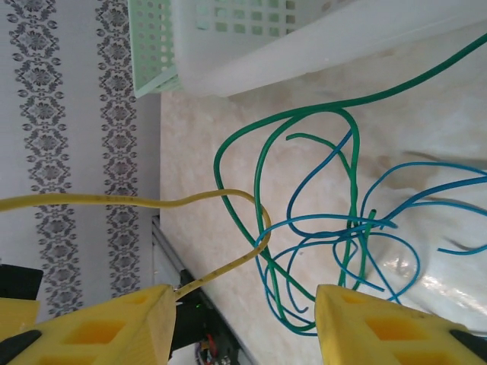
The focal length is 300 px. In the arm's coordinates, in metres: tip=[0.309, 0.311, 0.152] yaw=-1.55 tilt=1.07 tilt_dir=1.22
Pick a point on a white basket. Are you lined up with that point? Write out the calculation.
White basket: pixel (237, 46)
Spot straight below the gripper: (460, 232)
Error right in the image ≈ -0.123 m
Error up in the image ≈ 0.121 m
Image right, in the arm's axes = (cos(yaw), sin(yaw)) = (cos(-1.55), sin(-1.55)) = (0.021, -1.000)
Image up, in the arm's axes = (-sin(yaw), cos(yaw)) = (1.000, 0.021)
Move = error right · image right + error up · image up = -0.123 · (0.021, -1.000) + 0.121 · (1.000, 0.021) = (0.118, 0.126) m
New position = tip + move = (0.309, 0.311) + (0.118, 0.126) = (0.427, 0.437) m
Distance to move = √(0.118² + 0.126²) = 0.173 m
Lined up (within 0.02 m)? 0.173 ≥ 0.02, so no
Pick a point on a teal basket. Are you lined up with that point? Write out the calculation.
Teal basket: pixel (156, 56)
Spot straight below the gripper: (460, 232)
Error right in the image ≈ -0.378 m
Error up in the image ≈ 0.179 m
Image right, in the arm's axes = (cos(yaw), sin(yaw)) = (cos(-1.55), sin(-1.55)) = (0.021, -1.000)
Image up, in the arm's axes = (-sin(yaw), cos(yaw)) = (1.000, 0.021)
Move = error right · image right + error up · image up = -0.378 · (0.021, -1.000) + 0.179 · (1.000, 0.021) = (0.171, 0.382) m
New position = tip + move = (0.309, 0.311) + (0.171, 0.382) = (0.480, 0.693) m
Distance to move = √(0.171² + 0.382²) = 0.419 m
Lined up (within 0.02 m)? 0.419 ≥ 0.02, so no
